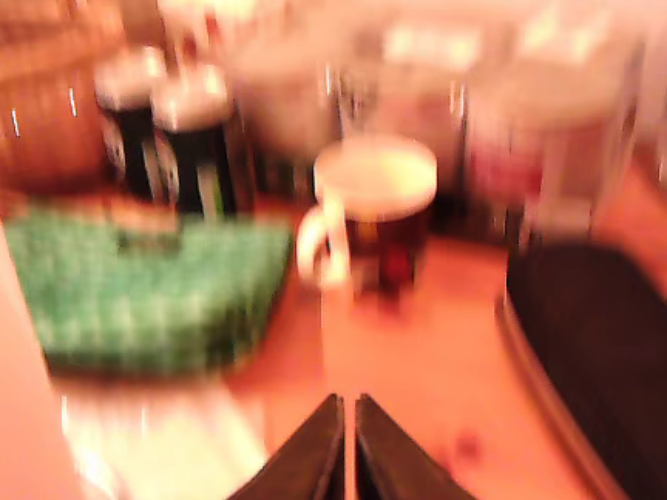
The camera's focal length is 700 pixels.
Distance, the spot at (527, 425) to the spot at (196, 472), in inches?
~7.2 in
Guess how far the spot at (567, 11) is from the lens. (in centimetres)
The camera is 61.1 cm from the spot at (567, 11).
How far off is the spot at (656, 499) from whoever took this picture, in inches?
The depth is 12.0 in.
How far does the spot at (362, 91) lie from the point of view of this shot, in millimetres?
494 mm or so.
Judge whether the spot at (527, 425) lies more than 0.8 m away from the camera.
no
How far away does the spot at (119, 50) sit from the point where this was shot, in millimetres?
Close to 610 mm.
